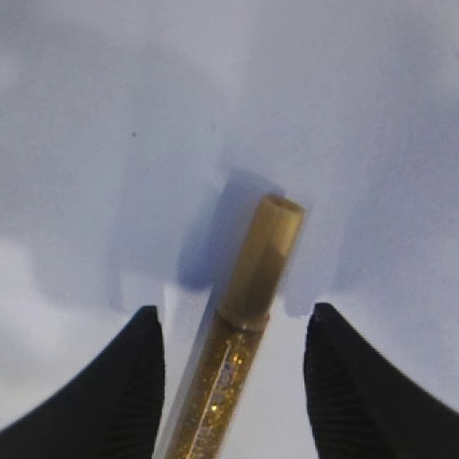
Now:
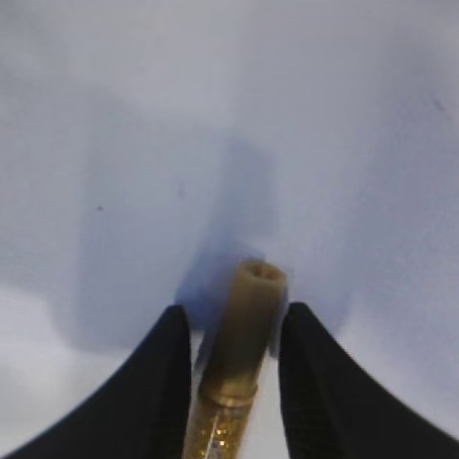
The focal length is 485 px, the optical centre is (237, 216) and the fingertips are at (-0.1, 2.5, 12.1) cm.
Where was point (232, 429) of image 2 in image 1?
[244, 355]
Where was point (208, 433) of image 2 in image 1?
[222, 355]
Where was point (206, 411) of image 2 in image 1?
[222, 332]
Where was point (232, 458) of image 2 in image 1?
[241, 381]
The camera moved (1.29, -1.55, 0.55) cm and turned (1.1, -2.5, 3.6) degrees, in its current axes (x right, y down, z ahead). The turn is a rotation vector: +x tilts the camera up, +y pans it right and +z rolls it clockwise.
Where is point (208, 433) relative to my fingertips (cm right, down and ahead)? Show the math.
Same point in image 1: (222, 355)
Lens distortion: small
Corrected for the turn = (222, 355) rotated by (-1.1, 2.5, -3.6) degrees = (252, 365)
Shift in y = 365 − 433 = -68 px
Pixels from centre = 365 − 216 = 149 px
Depth = (focal length × move down − pixels from centre × move ahead) ÷ shift = (485 × (-1.55) − 149 × 0.55) ÷ (-68) = (-751.75 − 81.95) ÷ (-68) = -833.7 ÷ (-68) = 12.3 cm
Right of the camera = (x − centre x) × depth ÷ focal length = (208 − 237) × 12.3 ÷ 485 = -0.7 cm
Down from the camera = (y − centre y) × depth ÷ focal length = (433 − 216) × 12.3 ÷ 485 = 5.5 cm
From the fingertips = (right, down, depth) − fingertips = (-0.7, 5.5, 12.3) − (-0.1, 2.5, 12.1) = (-0.6, 3.0, 0.2) cm
Is that point where the fingertips would close? no
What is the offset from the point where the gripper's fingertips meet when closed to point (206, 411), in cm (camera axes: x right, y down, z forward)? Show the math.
Same point in image 1: (222, 332)
Lens distortion: small
Corrected for the turn = (222, 332) rotated by (-1.1, 2.5, -3.6) degrees = (251, 342)
Shift in y = 342 − 411 = -69 px
Pixels from centre = 342 − 216 = 126 px
Depth = (focal length × move down − pixels from centre × move ahead) ÷ shift = (485 × (-1.55) − 126 × 0.55) ÷ (-69) = (-751.75 − 69.3) ÷ (-69) = -821.05 ÷ (-69) = 11.9 cm
Right of the camera = (x − centre x) × depth ÷ focal length = (206 − 237) × 11.9 ÷ 485 = -0.8 cm
Down from the camera = (y − centre y) × depth ÷ focal length = (411 − 216) × 11.9 ÷ 485 = 4.8 cm
From the fingertips = (right, down, depth) − fingertips = (-0.8, 4.8, 11.9) − (-0.1, 2.5, 12.1) = (-0.7, 2.3, -0.2) cm
Is that point where the fingertips would close? no
